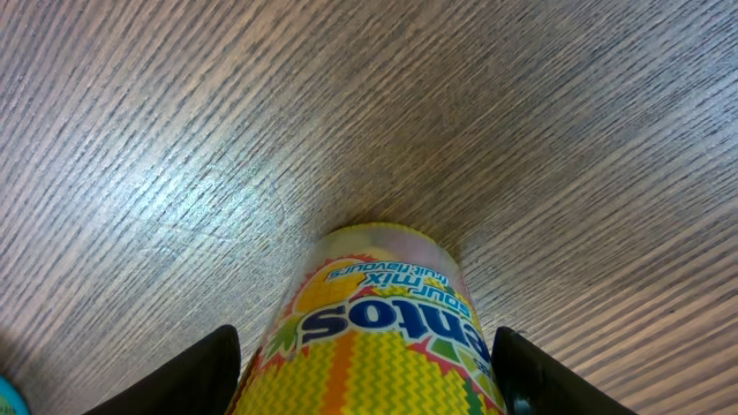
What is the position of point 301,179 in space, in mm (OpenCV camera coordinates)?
(-20, -8, 116)

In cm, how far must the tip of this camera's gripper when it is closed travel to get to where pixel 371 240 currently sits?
2.8

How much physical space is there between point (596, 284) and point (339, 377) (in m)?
0.100

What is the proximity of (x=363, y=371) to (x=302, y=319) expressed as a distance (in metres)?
0.021

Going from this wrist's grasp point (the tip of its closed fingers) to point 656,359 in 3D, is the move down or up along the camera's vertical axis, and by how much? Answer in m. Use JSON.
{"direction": "down", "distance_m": 0.019}

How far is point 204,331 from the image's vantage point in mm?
142

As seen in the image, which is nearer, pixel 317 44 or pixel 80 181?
pixel 317 44

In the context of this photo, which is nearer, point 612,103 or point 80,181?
point 612,103

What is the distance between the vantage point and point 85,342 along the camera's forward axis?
0.491ft

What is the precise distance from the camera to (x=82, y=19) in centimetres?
10.4

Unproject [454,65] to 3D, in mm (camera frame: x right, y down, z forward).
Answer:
(24, -38, 100)

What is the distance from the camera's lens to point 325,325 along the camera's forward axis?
7.3 cm

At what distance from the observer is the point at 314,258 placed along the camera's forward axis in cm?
10.9

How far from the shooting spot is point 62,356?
15.3cm

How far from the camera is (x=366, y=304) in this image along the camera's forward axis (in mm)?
77

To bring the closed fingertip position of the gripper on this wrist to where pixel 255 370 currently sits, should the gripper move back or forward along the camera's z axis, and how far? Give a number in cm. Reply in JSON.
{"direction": "back", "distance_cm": 2.2}

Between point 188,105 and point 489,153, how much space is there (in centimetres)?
9.0

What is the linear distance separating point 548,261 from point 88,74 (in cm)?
15.2

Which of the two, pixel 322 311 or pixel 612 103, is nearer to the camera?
pixel 322 311

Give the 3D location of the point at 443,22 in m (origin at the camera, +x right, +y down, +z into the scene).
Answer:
(0.020, -0.048, 0.097)

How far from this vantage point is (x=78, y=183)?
0.123 meters

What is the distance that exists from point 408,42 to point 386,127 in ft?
0.077

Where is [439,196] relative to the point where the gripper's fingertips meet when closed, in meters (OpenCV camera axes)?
(0.023, -0.038, 0.019)

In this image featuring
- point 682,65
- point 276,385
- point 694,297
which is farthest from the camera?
point 694,297

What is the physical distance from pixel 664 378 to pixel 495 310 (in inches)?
2.66

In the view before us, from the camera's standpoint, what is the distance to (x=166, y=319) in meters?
0.141

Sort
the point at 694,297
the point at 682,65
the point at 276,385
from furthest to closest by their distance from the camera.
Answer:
the point at 694,297, the point at 682,65, the point at 276,385
